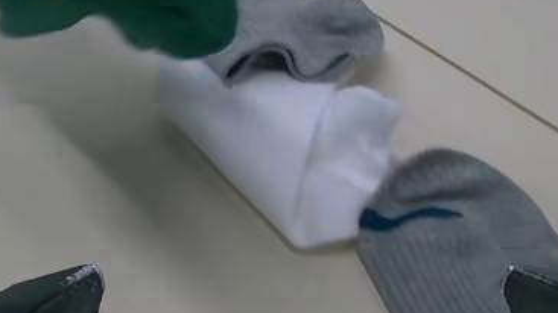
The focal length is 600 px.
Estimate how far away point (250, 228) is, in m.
0.227
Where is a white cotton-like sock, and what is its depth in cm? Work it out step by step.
Pixel: (306, 148)
Edge pixels: (191, 141), (384, 177)
Span in pixels = √((384 - 191)² + (177 - 141)²) = 196 px
Actual span ≈ 8.0 cm
Distance = focal length · actual span / span in pixels = 600 · 8.0 / 196 = 24.5 cm
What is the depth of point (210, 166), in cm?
24.6
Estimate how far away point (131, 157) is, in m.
0.245
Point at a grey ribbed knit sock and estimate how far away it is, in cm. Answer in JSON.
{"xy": [447, 224], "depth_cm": 22.2}
